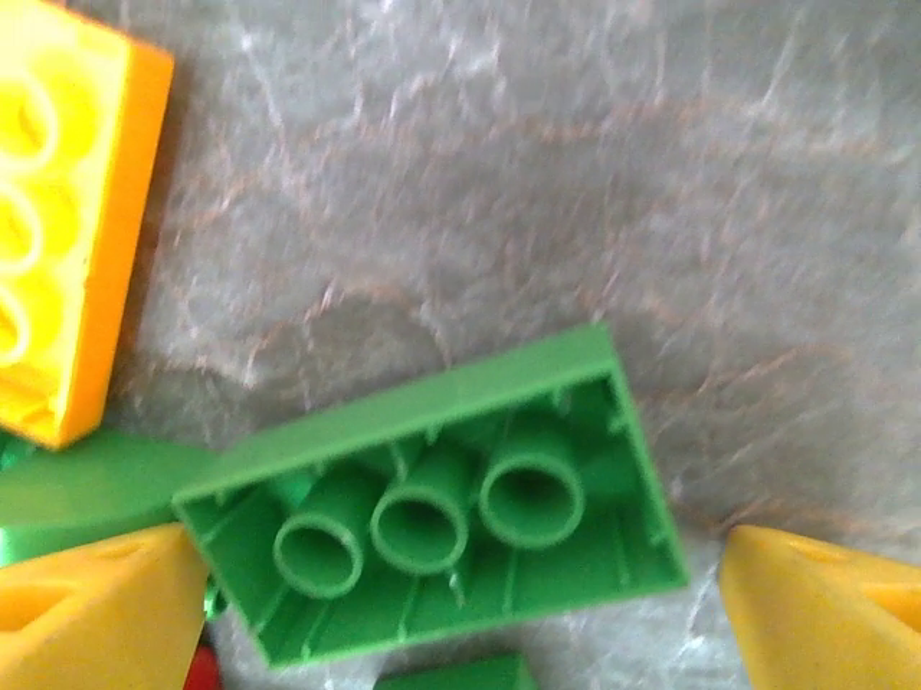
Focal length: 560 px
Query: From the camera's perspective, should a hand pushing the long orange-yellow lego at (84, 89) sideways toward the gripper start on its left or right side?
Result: Left.
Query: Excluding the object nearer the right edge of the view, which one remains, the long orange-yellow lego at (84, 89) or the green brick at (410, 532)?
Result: The long orange-yellow lego.
